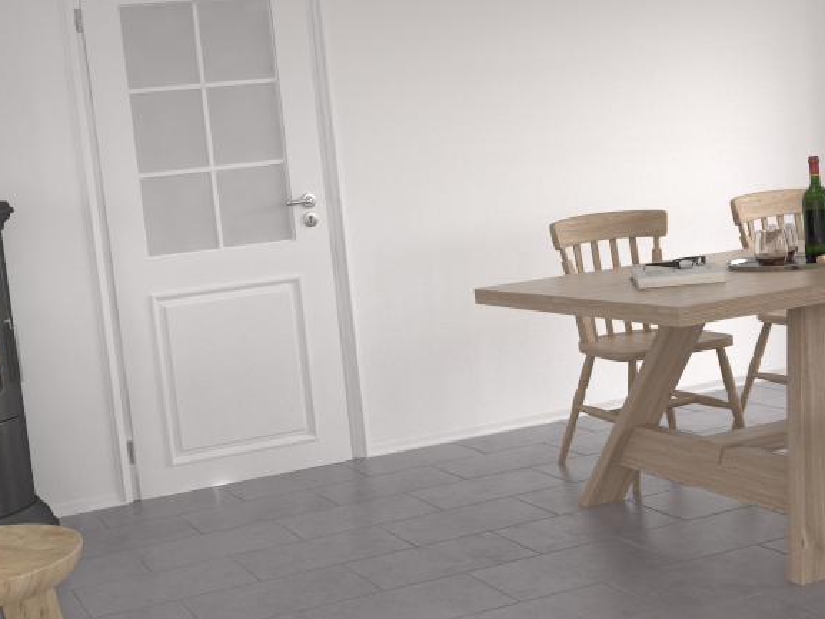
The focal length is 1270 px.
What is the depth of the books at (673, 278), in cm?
357.9
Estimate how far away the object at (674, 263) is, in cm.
357.6
